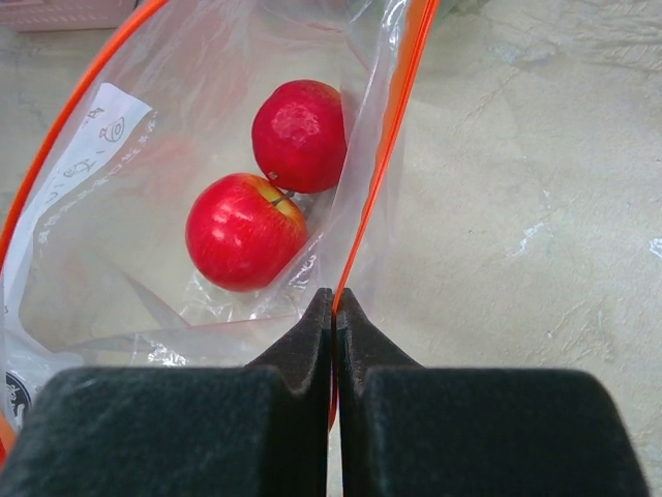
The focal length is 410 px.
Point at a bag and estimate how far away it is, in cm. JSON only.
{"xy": [104, 287], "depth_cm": 37.1}
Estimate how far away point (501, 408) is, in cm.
3.3
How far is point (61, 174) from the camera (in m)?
0.41
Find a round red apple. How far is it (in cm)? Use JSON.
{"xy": [300, 147], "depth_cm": 25.8}
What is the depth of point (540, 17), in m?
0.28
